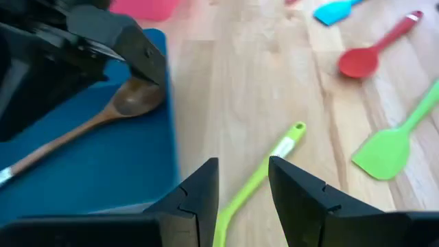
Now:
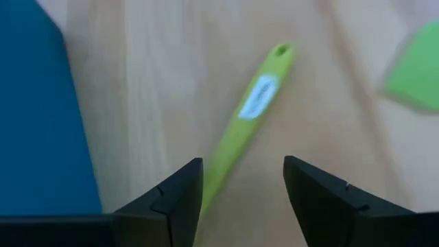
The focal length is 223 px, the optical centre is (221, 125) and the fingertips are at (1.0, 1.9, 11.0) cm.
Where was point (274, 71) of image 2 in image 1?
[293, 137]
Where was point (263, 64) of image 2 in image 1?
[288, 131]
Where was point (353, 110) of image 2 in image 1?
[334, 168]
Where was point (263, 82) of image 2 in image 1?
[286, 141]
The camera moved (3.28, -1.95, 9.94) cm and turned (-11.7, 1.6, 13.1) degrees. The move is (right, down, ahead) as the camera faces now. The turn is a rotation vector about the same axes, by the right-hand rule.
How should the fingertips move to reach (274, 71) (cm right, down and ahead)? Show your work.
In image 1: (293, 137)
Lens distortion: small
With the camera's turn undone = (293, 137) rotated by (11.7, -1.6, -13.1) degrees = (283, 75)
Disparity in x = 283 − 274 = 9 px, too small to triangulate
Estimated depth ≈ 12.7 cm
Right of the camera = (x − centre x) × depth ÷ focal length = (274 − 221) × 12.7 ÷ 223 = 3.0 cm
Down from the camera = (y − centre y) × depth ÷ focal length = (71 − 125) × 12.7 ÷ 223 = -3.1 cm
From the fingertips = (right, down, depth) − fingertips = (3.0, -3.1, 12.7) − (1.0, 1.9, 11.0) = (2.0, -5.0, 1.7) cm
Would the fingertips close on that exact spot? no
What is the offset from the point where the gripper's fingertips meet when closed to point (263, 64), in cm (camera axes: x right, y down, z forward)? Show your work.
In image 1: (288, 131)
Lens distortion: small
With the camera's turn undone = (288, 131) rotated by (11.7, -1.6, -13.1) degrees = (277, 71)
Disparity in x = 277 − 263 = 14 px
Pixels from centre = 277 − 221 = 56 px
Depth = (focal length × move right − pixels from centre × move ahead) ÷ disparity = (223 × 3.28 − 56 × 9.94) ÷ 14 = (731.44 − 556.64) ÷ 14 = 174.8 ÷ 14 = 12.5 cm
Right of the camera = (x − centre x) × depth ÷ focal length = (263 − 221) × 12.5 ÷ 223 = 2.4 cm
Down from the camera = (y − centre y) × depth ÷ focal length = (64 − 125) × 12.5 ÷ 223 = -3.4 cm
From the fingertips = (right, down, depth) − fingertips = (2.4, -3.4, 12.5) − (1.0, 1.9, 11.0) = (1.4, -5.3, 1.5) cm
Would the fingertips close on that exact spot? no
